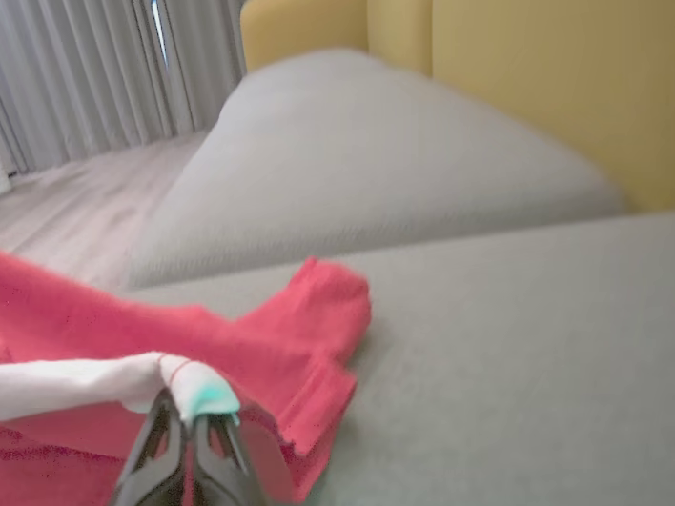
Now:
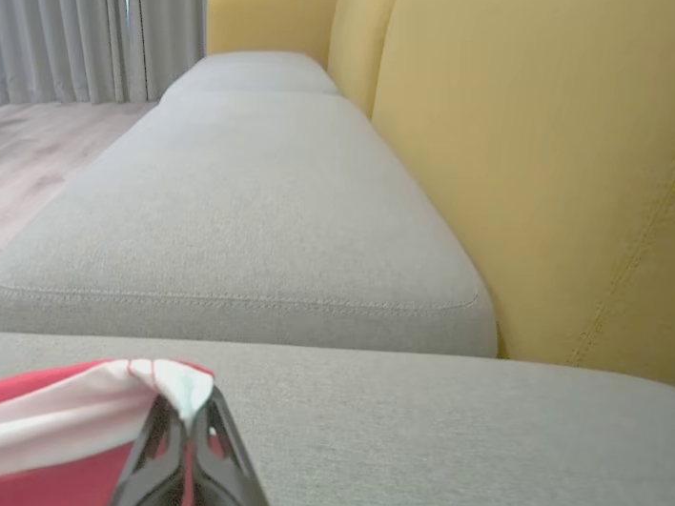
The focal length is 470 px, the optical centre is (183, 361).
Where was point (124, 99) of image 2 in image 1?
[173, 134]
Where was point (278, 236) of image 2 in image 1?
[391, 172]
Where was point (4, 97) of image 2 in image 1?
[64, 157]
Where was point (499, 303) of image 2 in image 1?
[622, 191]
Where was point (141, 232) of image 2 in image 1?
[261, 196]
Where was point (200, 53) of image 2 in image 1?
[239, 75]
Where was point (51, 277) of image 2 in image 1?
[191, 247]
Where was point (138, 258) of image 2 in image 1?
[266, 216]
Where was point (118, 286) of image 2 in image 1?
[254, 241]
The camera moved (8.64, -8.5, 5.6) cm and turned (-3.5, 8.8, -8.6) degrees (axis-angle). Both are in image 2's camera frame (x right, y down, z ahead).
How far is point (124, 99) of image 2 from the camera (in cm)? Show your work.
Same point in image 1: (173, 134)
Lens distortion: small
Corrected for the turn = (173, 134) rotated by (3.5, -8.8, 8.6) degrees = (137, 91)
Parallax in x = 137 - 124 = 13 px
Pixels from centre = 137 - 183 = -46 px
Depth = (focal length × move right - pixels from centre × move ahead) / parallax = (470 × 8.64 - (-46) × 5.6) / 13 = (4060.8 - (-257.6)) / 13 = 4318.4 / 13 = 332.2 cm
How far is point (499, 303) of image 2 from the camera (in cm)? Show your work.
Same point in image 1: (622, 191)
Lens distortion: too large to triangulate
Depth by eye ≈ 48.0 cm
